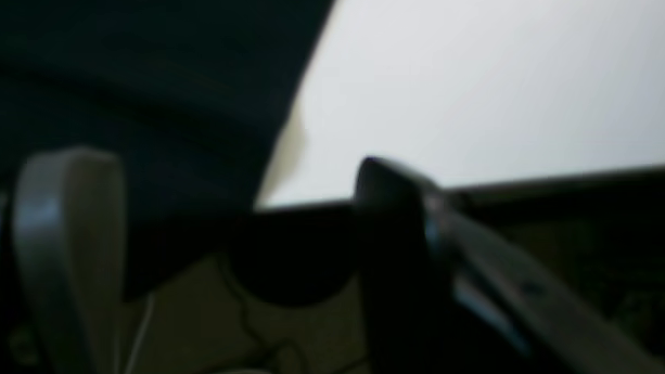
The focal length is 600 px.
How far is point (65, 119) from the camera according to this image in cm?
15.2

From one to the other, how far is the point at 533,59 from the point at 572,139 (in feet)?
0.096

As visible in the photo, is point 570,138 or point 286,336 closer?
point 570,138

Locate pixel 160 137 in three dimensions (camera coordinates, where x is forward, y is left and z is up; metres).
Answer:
(0.160, 0.048, 0.014)

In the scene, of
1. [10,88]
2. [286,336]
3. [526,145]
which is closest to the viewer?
[10,88]

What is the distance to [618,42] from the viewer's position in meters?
0.227

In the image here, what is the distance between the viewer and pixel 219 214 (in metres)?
0.163

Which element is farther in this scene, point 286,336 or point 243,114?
point 286,336

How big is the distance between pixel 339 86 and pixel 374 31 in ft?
0.071

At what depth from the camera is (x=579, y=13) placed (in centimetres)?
22.3

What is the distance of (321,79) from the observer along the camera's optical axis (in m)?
0.183

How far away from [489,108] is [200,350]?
79.6cm

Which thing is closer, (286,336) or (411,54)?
(411,54)

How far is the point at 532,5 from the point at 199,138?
123mm

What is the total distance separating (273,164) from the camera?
173 millimetres

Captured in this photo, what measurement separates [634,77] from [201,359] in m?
0.801

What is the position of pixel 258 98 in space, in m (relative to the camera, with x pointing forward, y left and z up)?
(0.172, 0.022, 0.025)

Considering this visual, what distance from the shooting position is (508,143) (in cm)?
20.4

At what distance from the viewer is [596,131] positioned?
217 mm

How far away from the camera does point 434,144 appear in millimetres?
194

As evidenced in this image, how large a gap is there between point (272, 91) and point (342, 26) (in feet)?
0.106

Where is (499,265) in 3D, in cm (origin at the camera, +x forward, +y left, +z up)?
(8.3, -2.2, -1.1)

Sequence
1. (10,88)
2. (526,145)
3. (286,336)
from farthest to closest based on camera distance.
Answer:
(286,336) → (526,145) → (10,88)
